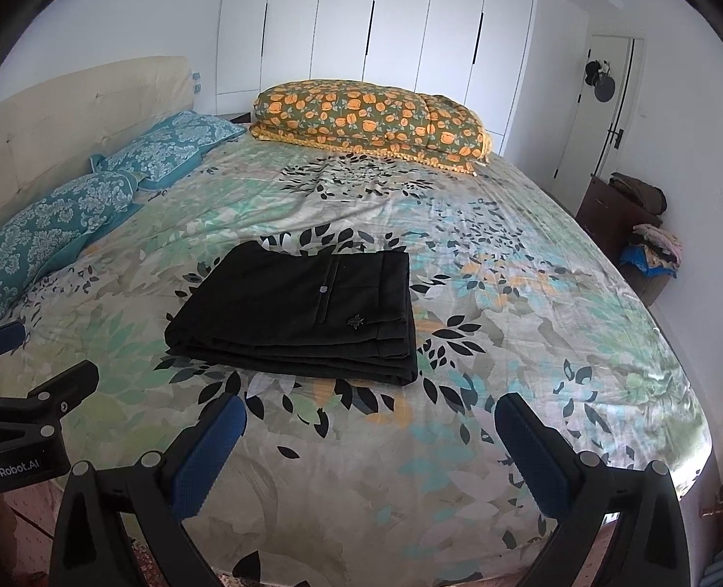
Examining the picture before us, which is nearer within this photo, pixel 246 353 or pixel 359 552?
pixel 359 552

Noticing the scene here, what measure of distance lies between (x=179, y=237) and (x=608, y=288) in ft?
3.391

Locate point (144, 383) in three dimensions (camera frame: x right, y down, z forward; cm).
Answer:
(-27.9, 11.0, 29.3)

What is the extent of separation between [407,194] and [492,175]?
543 mm

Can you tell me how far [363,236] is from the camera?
1.961ft

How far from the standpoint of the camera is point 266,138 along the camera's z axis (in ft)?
3.796

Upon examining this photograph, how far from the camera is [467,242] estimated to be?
0.620 m

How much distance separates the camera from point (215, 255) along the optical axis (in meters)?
0.525

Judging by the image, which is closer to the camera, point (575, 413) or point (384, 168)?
point (575, 413)

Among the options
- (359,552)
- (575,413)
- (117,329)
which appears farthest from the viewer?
(117,329)

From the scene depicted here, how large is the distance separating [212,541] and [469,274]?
56.4 cm

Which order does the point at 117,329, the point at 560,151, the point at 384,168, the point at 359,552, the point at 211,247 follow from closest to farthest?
the point at 359,552 < the point at 117,329 < the point at 211,247 < the point at 384,168 < the point at 560,151

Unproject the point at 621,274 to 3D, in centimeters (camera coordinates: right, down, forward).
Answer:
(170.1, -15.9, 138.1)

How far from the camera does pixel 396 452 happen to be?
0.270 metres

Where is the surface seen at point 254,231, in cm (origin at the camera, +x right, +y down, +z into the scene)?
(-22.7, -13.3, 59.0)

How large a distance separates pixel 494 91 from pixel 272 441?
255.3 centimetres

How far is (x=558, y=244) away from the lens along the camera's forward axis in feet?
2.249

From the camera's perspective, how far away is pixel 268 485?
0.230 meters

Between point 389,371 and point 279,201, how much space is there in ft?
1.790

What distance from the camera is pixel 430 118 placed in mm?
933

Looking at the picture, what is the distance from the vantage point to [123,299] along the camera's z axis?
0.404 meters

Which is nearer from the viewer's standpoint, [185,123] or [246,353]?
[246,353]

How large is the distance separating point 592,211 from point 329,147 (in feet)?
5.741
